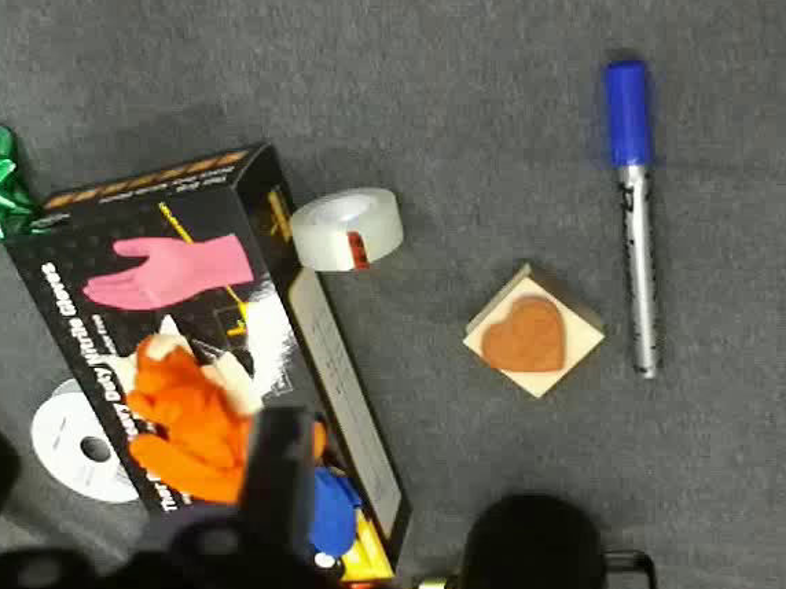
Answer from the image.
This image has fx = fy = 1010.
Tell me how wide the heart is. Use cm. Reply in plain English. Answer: The width of the heart is 4.2 cm.
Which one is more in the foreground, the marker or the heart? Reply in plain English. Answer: Looking at the marker and the heart, the camera sits closer to the marker.
